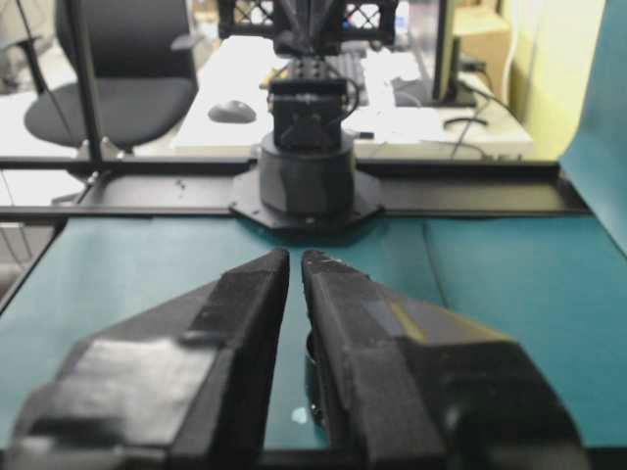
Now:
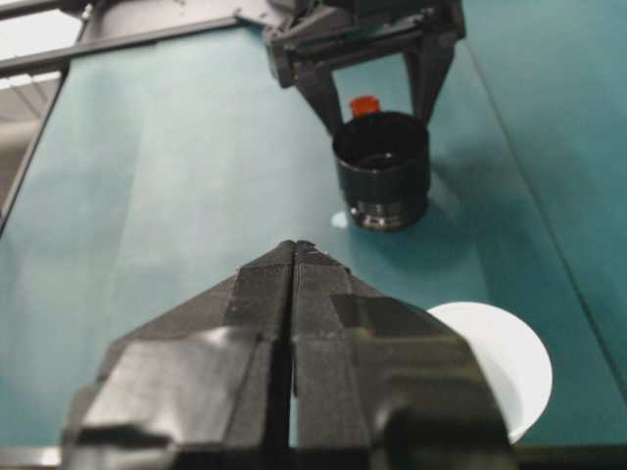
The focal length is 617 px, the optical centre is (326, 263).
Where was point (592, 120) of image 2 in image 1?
[543, 356]
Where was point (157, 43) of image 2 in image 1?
[152, 218]
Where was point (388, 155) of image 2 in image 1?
hidden
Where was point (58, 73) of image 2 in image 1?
[52, 227]
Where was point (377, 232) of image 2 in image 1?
hidden
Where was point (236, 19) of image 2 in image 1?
[230, 211]
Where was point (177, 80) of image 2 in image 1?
[166, 255]
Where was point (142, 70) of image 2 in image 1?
[134, 239]
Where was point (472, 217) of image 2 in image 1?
hidden
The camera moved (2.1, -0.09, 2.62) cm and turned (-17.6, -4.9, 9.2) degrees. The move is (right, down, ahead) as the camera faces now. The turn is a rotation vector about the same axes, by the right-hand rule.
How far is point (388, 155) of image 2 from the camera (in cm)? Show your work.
In image 1: hidden, so can't triangulate
Depth ≈ 48.2 cm
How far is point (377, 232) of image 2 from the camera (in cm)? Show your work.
In image 1: hidden, so can't triangulate
Depth ≈ 47.1 cm
